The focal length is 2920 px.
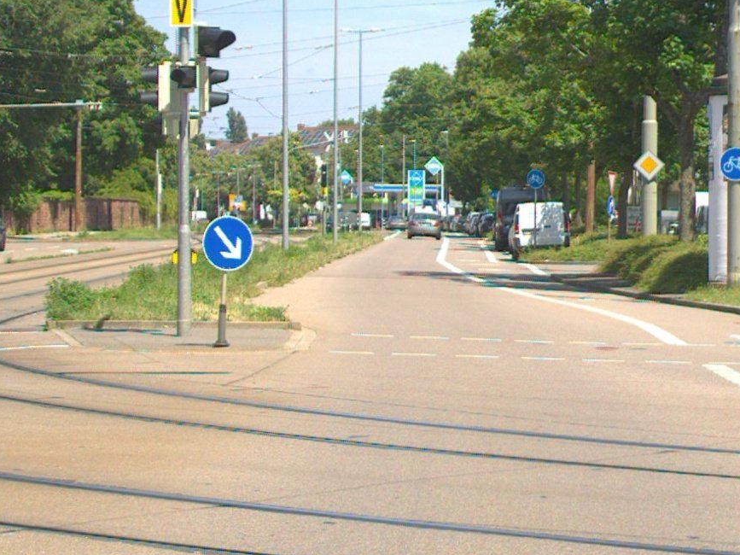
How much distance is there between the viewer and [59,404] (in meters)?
22.1

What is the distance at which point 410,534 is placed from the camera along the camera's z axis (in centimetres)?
1358

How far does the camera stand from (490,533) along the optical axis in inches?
535

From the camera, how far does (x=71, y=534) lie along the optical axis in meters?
13.3

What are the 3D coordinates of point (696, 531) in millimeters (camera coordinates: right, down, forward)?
(1516, 1177, 13580)

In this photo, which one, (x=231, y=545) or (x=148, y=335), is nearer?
(x=231, y=545)

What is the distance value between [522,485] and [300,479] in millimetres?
1237

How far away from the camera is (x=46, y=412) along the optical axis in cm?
2116

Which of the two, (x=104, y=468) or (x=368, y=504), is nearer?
(x=368, y=504)

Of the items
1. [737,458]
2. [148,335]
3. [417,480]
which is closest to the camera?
[417,480]

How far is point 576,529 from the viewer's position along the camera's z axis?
1381cm

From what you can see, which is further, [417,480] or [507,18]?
[507,18]

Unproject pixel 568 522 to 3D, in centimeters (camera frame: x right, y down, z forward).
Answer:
(95, 117, 1400)

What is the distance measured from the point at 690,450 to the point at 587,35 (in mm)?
54302

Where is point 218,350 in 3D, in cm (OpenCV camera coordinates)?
(-157, 75, 3044)

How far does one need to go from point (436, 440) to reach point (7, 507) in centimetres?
528

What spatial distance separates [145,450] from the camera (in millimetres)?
18075

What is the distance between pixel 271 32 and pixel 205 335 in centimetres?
387

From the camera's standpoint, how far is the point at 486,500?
1503cm

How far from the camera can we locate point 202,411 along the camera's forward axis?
21482 millimetres

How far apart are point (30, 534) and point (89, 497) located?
5.79ft

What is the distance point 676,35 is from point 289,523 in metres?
46.8

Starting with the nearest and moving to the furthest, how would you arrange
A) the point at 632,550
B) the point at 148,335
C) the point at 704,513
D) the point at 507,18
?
the point at 632,550
the point at 704,513
the point at 148,335
the point at 507,18
